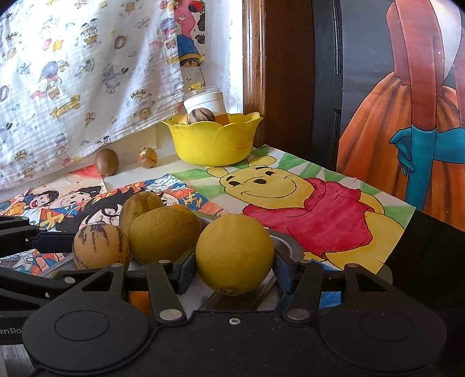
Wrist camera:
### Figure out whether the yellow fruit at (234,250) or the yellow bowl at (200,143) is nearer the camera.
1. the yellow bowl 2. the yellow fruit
2.

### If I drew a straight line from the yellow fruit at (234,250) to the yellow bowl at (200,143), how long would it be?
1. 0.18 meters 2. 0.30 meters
2.

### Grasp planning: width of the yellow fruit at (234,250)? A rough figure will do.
0.05 meters

